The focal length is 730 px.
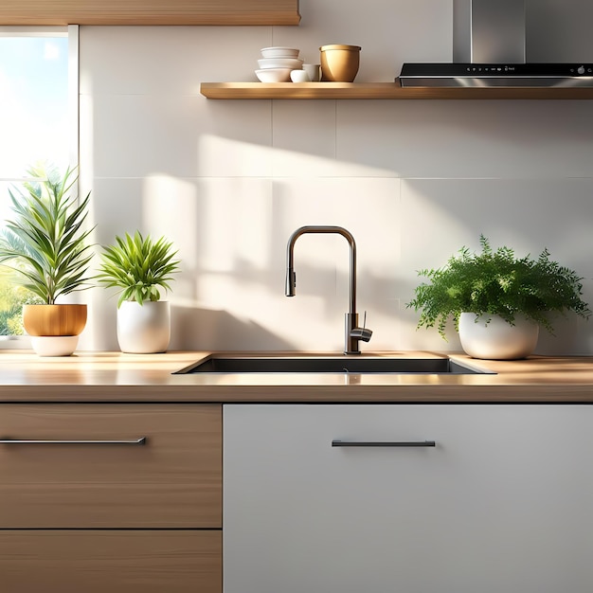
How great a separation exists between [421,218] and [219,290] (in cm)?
66

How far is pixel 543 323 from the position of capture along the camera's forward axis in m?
2.07

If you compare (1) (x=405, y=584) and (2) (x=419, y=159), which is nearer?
(1) (x=405, y=584)

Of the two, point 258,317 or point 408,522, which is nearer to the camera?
point 408,522

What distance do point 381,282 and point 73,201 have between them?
98 cm

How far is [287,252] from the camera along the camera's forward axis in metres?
2.17

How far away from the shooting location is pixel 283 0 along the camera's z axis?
209cm

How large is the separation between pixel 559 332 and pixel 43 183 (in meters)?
1.67

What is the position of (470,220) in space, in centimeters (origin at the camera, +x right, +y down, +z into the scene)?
(53, -23, 225)

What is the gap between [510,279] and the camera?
199 cm

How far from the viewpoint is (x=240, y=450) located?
151 centimetres

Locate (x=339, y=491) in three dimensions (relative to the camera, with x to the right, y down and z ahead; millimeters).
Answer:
(89, 400, 1506)

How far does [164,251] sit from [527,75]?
1124 millimetres

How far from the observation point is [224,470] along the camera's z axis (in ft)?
4.97

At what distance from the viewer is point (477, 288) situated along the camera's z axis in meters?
2.00

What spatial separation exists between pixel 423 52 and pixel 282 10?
45 cm

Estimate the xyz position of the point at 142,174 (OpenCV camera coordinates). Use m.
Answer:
(-0.47, -0.37, 2.26)

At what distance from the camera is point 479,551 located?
1.50 metres

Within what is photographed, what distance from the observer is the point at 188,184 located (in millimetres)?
2256

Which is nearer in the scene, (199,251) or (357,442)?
(357,442)

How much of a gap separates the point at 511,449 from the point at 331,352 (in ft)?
2.71
